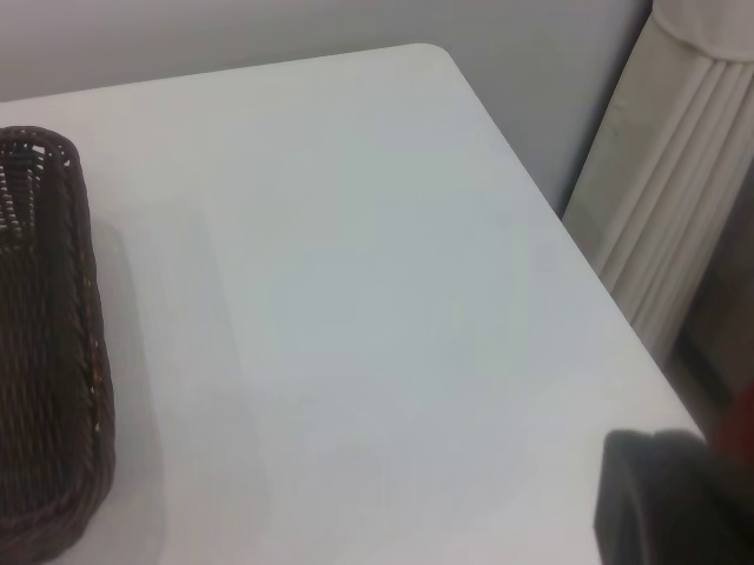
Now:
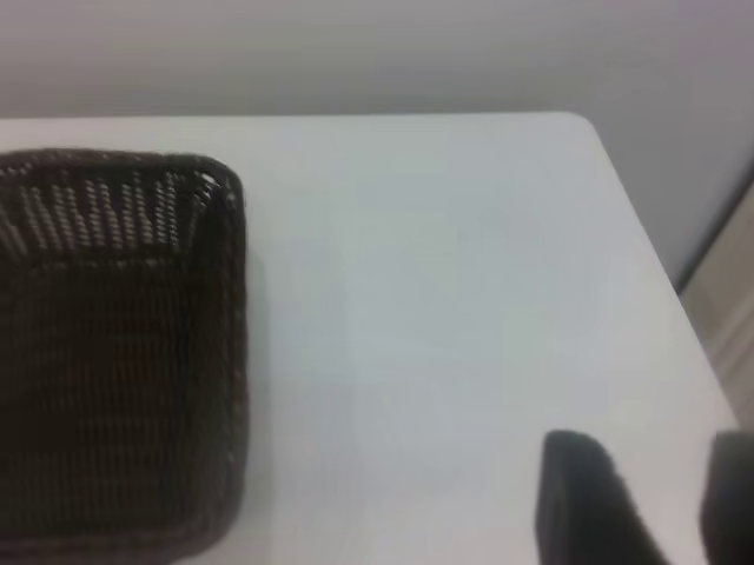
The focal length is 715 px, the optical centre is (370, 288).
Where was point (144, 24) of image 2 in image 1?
out of view
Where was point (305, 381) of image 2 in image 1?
[179, 345]
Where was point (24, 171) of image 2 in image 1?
out of view
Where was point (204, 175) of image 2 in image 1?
[34, 147]
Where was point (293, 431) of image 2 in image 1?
[173, 396]
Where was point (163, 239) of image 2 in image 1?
[4, 225]
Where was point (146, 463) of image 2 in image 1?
[15, 456]
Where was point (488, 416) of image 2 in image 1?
[372, 346]
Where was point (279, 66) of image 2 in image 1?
[112, 33]
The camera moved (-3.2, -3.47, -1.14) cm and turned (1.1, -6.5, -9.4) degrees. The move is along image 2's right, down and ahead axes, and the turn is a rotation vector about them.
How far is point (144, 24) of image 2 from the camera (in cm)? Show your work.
Same point in image 1: out of view, so can't triangulate
Estimated depth ≈ 64.9 cm
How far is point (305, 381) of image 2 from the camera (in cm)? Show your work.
Same point in image 1: (179, 345)
Lens distortion: small
Without the rotation = (179, 345) rotated by (-1.1, 6.5, 9.4) degrees = (256, 333)
Disparity in x = 256 - 305 = -49 px
Pixels from centre = 256 - 370 = -114 px
Depth = (focal length × move right - pixels from centre × move ahead) / disparity = (715 × (-3.2) - (-114) × (-1.14)) / (-49) = (-2288 - 129.96) / (-49) = -2417.96 / (-49) = 49.3 cm
